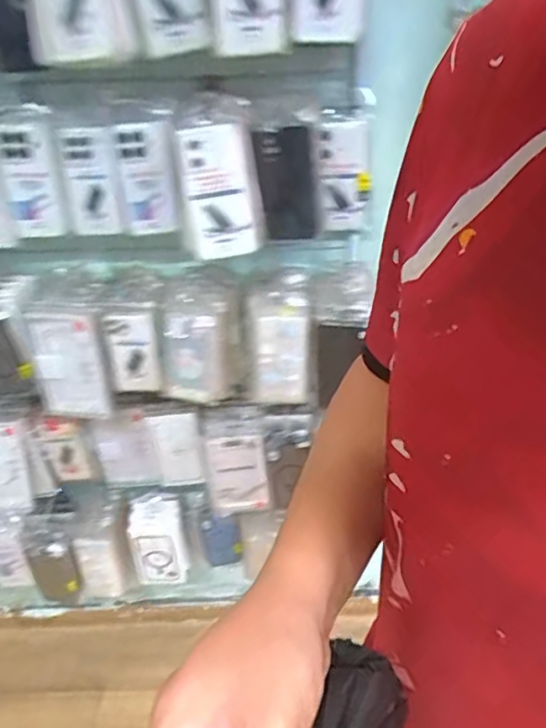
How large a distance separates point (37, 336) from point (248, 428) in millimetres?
381

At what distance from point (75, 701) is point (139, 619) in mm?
234

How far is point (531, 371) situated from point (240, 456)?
2.764 ft

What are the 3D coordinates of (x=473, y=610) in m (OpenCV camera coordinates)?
(0.088, 0.108, 0.255)

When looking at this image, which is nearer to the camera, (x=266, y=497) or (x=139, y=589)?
(x=266, y=497)

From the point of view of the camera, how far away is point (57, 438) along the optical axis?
110.5cm

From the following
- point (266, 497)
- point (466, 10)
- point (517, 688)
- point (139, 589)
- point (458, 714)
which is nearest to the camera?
point (517, 688)

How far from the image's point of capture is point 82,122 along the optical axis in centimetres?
78.5

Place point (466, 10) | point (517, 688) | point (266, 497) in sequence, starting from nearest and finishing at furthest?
point (517, 688) → point (466, 10) → point (266, 497)

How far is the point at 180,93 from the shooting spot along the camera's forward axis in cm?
80.7

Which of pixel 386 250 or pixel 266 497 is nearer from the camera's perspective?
pixel 386 250

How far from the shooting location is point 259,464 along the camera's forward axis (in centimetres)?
105.3

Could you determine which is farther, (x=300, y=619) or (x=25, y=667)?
(x=25, y=667)

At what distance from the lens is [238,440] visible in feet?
3.345

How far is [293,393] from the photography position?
942 mm

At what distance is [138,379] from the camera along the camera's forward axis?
95.4 centimetres

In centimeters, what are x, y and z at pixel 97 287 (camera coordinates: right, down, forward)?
(-28.3, -12.4, 93.9)

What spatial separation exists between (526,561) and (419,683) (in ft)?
0.412

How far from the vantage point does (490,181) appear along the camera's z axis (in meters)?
0.249

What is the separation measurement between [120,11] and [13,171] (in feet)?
0.992

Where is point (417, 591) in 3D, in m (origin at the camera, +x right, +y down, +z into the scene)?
(0.075, 0.118, 0.302)

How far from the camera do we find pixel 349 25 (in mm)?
683

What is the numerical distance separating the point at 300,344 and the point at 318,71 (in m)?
0.380
